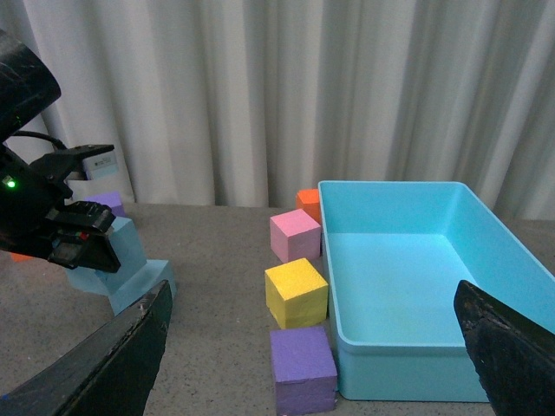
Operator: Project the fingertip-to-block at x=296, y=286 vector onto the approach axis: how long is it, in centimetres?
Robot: 23.5 centimetres
